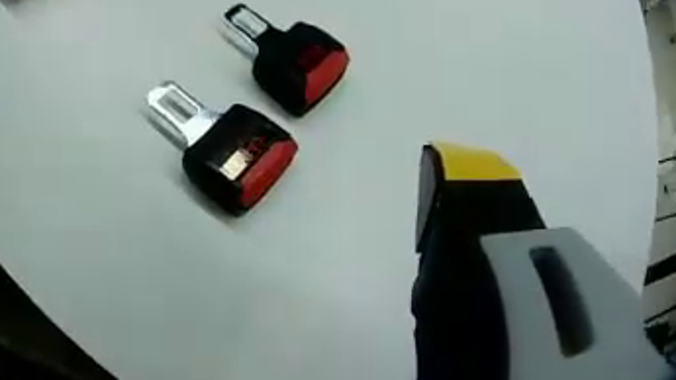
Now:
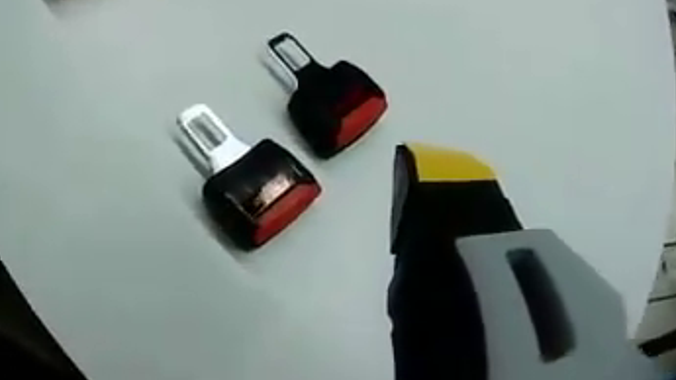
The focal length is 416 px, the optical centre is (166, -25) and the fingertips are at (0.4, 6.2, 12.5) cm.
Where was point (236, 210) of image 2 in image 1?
[218, 177]
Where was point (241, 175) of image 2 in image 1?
[218, 142]
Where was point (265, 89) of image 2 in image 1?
[227, 58]
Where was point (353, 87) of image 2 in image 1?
[313, 45]
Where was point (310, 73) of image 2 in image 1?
[269, 38]
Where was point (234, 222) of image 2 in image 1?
[218, 188]
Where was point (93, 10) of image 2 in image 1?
[50, 7]
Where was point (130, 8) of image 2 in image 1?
[86, 1]
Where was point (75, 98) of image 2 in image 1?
[44, 92]
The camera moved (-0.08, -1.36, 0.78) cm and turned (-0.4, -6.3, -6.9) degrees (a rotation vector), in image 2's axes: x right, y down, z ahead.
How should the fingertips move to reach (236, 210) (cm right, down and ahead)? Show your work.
Same point in image 1: (218, 177)
Lens distortion: too large to triangulate
Depth by eye ≈ 18.5 cm
Right of the camera ≈ 3.6 cm
Down from the camera ≈ 12.0 cm
From the fingertips = (right, down, depth) - fingertips = (3.6, 12.0, 18.5) - (0.4, 6.2, 12.5) = (3.2, 5.8, 6.0) cm
Between the fingers? no
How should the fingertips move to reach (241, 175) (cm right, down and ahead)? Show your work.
Same point in image 1: (218, 142)
Lens distortion: too large to triangulate
Depth by eye ≈ 19.8 cm
Right of the camera ≈ 4.0 cm
Down from the camera ≈ 10.5 cm
From the fingertips = (right, down, depth) - fingertips = (4.0, 10.5, 19.8) - (0.4, 6.2, 12.5) = (3.6, 4.3, 7.3) cm
Between the fingers? no
